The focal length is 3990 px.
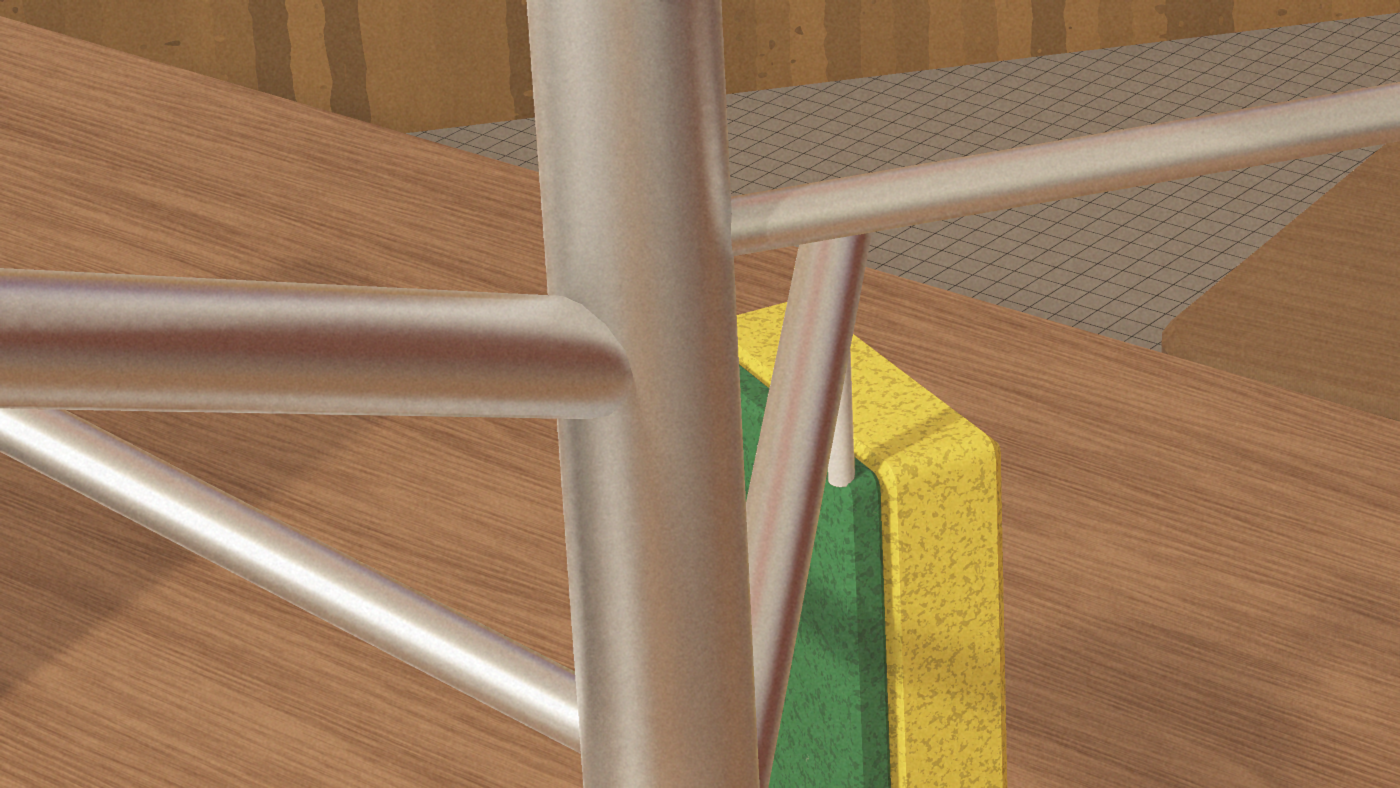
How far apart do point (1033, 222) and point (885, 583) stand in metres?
2.502

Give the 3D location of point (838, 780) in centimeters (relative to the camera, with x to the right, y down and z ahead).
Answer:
(2.0, 5.6, 57.7)

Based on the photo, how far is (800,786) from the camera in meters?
0.590

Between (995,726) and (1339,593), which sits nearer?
(995,726)

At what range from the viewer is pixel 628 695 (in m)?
0.418

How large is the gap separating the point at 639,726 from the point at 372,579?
40 millimetres

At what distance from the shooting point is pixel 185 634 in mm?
909

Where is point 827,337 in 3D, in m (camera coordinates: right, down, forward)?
(0.017, -0.007, 0.518)

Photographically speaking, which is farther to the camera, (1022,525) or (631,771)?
(1022,525)

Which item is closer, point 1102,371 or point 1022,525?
point 1022,525

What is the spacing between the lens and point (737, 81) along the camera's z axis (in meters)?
3.301

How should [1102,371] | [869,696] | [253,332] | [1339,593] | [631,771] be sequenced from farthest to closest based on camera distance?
[1102,371]
[1339,593]
[869,696]
[631,771]
[253,332]

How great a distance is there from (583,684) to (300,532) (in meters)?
0.043

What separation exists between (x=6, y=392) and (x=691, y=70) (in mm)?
79

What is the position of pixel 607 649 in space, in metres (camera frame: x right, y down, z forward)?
(-0.010, 0.027, 0.417)

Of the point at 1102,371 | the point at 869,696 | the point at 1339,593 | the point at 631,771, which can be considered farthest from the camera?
the point at 1102,371

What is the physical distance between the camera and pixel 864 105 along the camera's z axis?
326.9 centimetres

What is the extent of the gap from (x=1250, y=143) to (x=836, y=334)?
12.2 centimetres

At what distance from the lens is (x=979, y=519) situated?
1.846ft

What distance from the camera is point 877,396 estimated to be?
1.880 feet

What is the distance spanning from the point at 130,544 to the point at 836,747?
406 mm

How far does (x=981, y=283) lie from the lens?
9.697 ft

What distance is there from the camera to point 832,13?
329.1cm
